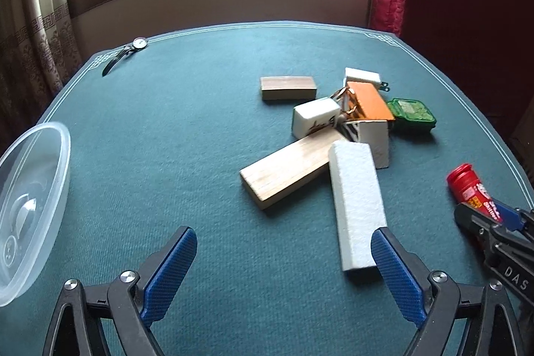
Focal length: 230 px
### If a ripple spread out evenly in all directions from the camera, which object would it pass first, the wristwatch or the white mahjong tile seen at (316, 118)?
the white mahjong tile

### If a vertical line swept across the image from left to right, which would it hit last: the wristwatch or the long white foam block seen at (357, 205)?
the long white foam block

### Which way must the camera pan, right or left, for the white plug adapter to leave the frame without ever passing the middle?
left

### Spin the picture half a turn in its own plane. Which side of the dark wooden block seen at (288, 88) is the wristwatch on then, left or right?
right

### Suppose the picture is rotated 270 degrees counterclockwise. Is the green tin seen at (411, 112) then in the top or bottom half?
bottom

### Which half of the photo could be discarded by mistake without losing the white plug adapter, right or left?
left

